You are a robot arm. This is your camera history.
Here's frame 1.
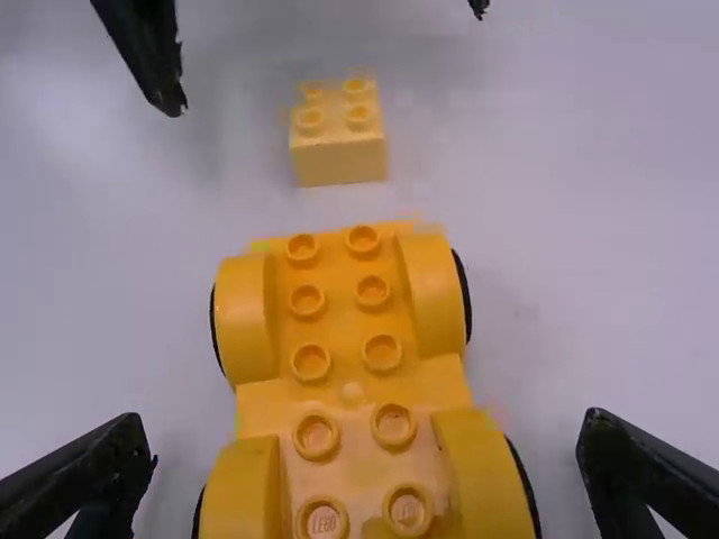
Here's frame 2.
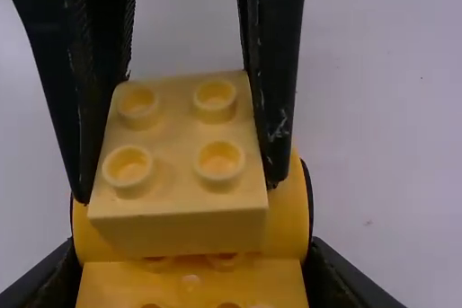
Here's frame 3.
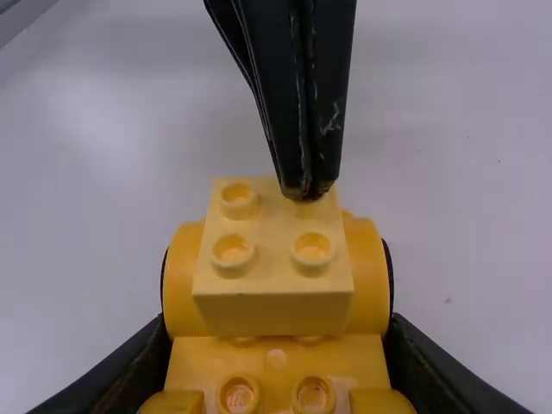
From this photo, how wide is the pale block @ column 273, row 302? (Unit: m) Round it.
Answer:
To fit around the pale block @ column 273, row 302, the fingers should spread 0.03 meters.
